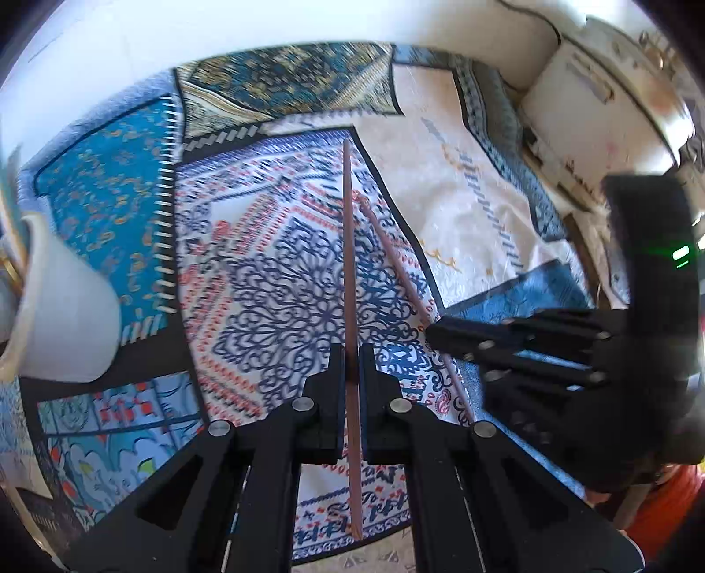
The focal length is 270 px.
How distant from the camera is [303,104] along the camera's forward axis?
0.242 meters

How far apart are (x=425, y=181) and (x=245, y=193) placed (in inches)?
6.15

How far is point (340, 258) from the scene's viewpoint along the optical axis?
0.186 m

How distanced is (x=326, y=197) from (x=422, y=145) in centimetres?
12.6

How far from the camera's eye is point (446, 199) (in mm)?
226

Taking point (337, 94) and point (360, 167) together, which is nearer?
point (360, 167)

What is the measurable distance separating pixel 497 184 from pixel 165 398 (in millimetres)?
344

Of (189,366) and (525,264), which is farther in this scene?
(525,264)

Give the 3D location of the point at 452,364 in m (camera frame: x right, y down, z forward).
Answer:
(0.069, 0.056, 0.175)

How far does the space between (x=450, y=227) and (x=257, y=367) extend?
0.181 meters

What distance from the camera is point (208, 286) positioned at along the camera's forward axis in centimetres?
15.9

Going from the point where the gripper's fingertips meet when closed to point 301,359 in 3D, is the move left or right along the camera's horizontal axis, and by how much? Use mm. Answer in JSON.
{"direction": "left", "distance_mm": 31}

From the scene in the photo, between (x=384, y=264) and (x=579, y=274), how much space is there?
254 mm

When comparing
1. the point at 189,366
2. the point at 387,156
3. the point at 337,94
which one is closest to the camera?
the point at 189,366

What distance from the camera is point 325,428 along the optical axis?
73 millimetres

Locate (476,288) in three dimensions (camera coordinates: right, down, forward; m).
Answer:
(0.098, 0.003, 0.200)

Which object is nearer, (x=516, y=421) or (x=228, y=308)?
(x=516, y=421)

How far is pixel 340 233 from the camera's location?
193mm

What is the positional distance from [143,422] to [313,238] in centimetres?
17.7

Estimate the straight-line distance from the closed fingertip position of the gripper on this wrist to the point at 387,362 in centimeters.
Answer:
4.4

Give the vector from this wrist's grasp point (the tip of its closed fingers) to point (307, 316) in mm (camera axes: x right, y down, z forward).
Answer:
(-28, -14, 37)

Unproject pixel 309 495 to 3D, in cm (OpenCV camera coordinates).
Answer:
(-2.7, 13.0, 12.7)

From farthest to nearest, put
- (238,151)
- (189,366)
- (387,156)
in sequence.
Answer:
1. (387,156)
2. (238,151)
3. (189,366)

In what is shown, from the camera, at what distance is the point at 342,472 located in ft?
0.450

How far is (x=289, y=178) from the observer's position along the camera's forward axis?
0.201 m

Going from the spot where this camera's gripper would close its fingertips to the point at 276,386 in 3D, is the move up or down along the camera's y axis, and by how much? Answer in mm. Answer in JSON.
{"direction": "down", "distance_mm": 27}

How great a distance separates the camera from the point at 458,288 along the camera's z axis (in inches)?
7.71
